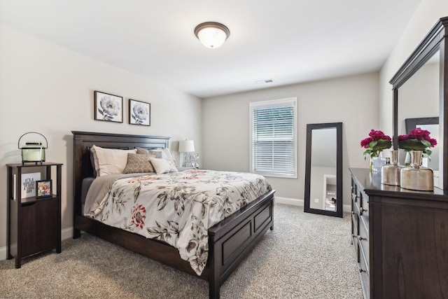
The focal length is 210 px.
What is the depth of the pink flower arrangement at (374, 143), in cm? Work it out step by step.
Edge pixels: (360, 143), (392, 143)
Actual size ≈ 29.4 cm
Size in the image = 392 − 360 = 32 px
Depth = focal length × actual size / size in the image = 210 × 29.4 / 32 = 192.9 cm
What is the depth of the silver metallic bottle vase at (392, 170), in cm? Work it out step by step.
Edge pixels: (393, 150), (390, 185)
Actual size ≈ 22.9 cm
Size in the image = √((393 − 390)² + (185 − 150)²) = 35 px
Depth = focal length × actual size / size in the image = 210 × 22.9 / 35 = 137.4 cm
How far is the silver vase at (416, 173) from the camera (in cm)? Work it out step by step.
Edge pixels: (416, 150), (416, 190)
Actual size ≈ 22.0 cm
Size in the image = 190 − 150 = 40 px
Depth = focal length × actual size / size in the image = 210 × 22.0 / 40 = 115.5 cm
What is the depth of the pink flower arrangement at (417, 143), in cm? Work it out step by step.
Edge pixels: (398, 136), (436, 145)
Actual size ≈ 27.3 cm
Size in the image = √((436 − 398)² + (145 − 136)²) = 39 px
Depth = focal length × actual size / size in the image = 210 × 27.3 / 39 = 147.0 cm
